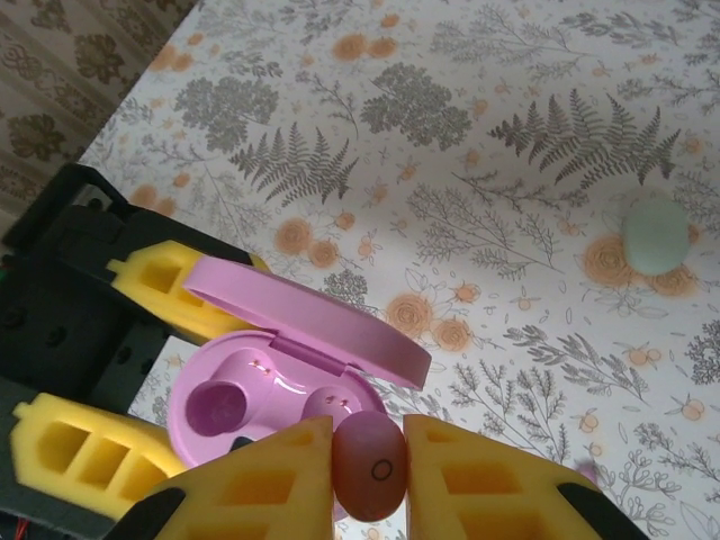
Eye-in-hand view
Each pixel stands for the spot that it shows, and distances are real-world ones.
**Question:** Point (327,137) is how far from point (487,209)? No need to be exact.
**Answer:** Estimated: 19 cm.

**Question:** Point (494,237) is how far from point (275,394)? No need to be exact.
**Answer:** Estimated: 31 cm.

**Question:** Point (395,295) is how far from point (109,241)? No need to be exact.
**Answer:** Estimated: 29 cm.

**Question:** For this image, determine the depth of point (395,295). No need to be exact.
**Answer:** Approximately 40 cm.

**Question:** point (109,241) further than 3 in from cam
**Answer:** Yes.

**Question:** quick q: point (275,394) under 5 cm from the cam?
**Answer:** No.

